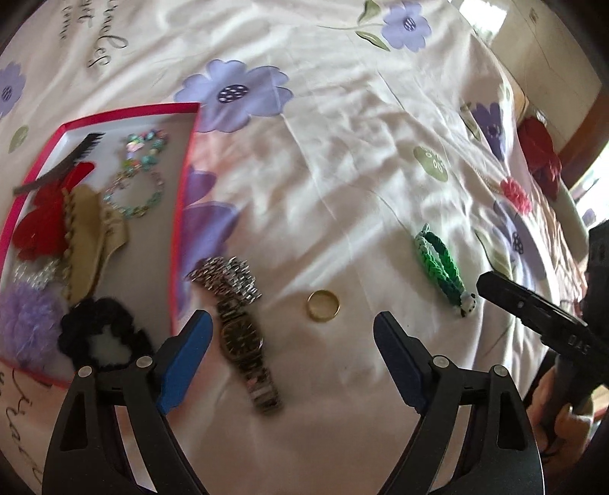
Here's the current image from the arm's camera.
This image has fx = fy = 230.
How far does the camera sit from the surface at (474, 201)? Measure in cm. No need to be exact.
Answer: Close to 27 cm.
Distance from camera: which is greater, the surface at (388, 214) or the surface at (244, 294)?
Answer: Farther: the surface at (388, 214)
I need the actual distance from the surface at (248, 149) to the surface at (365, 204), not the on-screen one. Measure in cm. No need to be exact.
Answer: Looks like 13 cm.
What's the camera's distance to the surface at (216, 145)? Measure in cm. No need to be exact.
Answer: 23 cm or so.
